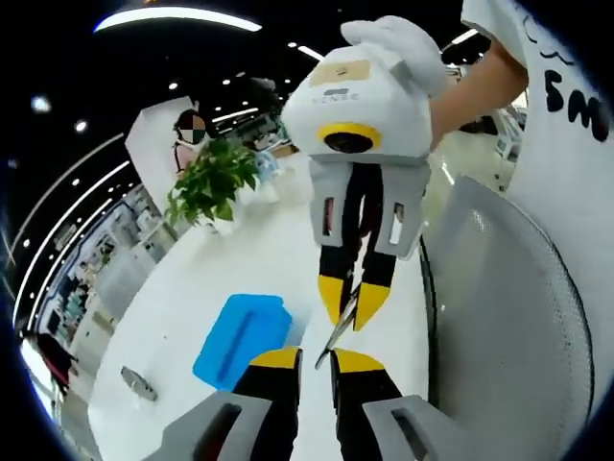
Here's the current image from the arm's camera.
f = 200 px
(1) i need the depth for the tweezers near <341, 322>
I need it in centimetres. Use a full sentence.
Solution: The z-distance from the camera to the tweezers near <341, 322> is 15.5 centimeters.
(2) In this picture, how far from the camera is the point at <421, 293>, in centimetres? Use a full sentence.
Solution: The camera depth at the point at <421, 293> is 27.6 centimeters.
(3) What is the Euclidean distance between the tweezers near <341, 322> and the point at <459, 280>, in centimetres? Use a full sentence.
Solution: The estimated distance from the point at <459, 280> to the tweezers near <341, 322> is 20.0 centimeters.
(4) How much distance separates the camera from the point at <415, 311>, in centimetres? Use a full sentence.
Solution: From the viewpoint of this photo, the point at <415, 311> is 25.7 centimeters away.
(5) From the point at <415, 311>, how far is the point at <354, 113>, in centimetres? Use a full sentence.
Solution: A straight line from the point at <415, 311> to the point at <354, 113> would be 27.2 centimeters long.
